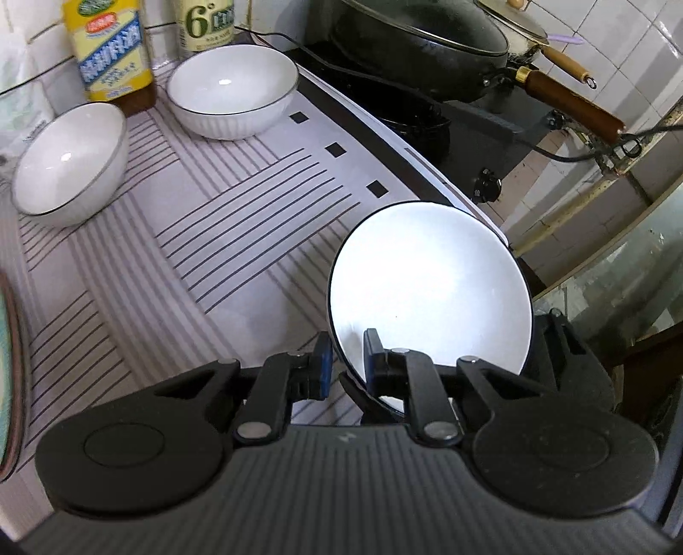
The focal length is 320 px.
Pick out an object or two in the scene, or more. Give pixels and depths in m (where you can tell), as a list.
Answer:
- stove [491, 128]
- white bowl [427, 290]: 0.190 m
- black lidded wok [427, 47]: 0.296 m

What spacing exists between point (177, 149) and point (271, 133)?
9.6 centimetres

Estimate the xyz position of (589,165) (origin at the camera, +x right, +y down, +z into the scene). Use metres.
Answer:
(0.750, -0.313, 0.738)

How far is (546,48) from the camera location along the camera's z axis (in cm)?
44.5

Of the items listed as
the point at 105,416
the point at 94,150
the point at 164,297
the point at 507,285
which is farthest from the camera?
the point at 94,150

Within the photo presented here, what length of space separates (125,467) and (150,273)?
20.8cm

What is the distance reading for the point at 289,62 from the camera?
26.8cm

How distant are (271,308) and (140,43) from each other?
0.31 metres

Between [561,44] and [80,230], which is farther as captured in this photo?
[561,44]

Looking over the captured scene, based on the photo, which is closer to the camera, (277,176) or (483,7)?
(277,176)

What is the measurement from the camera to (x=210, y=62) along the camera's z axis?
271 mm

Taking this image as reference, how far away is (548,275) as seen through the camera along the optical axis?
41.94 inches

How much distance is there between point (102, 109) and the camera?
0.688 ft

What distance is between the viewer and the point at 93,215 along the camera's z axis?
219mm

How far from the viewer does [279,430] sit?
0.202ft

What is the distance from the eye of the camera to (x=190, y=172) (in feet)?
0.84

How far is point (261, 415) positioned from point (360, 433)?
23mm

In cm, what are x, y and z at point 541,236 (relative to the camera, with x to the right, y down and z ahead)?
(69.1, -10.6, 97.8)
